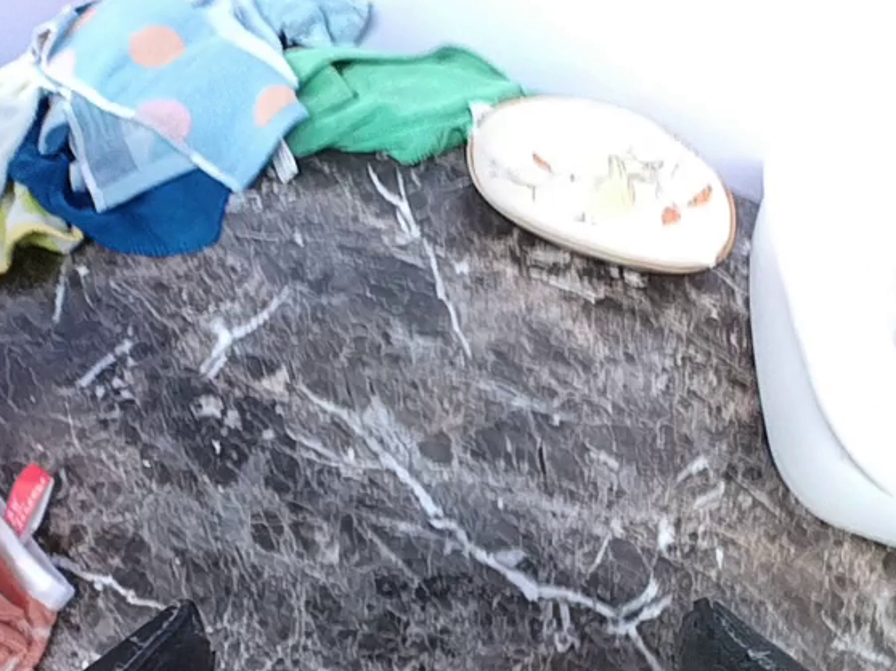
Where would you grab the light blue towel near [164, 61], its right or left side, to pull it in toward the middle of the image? right
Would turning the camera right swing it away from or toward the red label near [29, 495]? away from
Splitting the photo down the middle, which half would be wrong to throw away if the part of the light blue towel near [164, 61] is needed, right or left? left
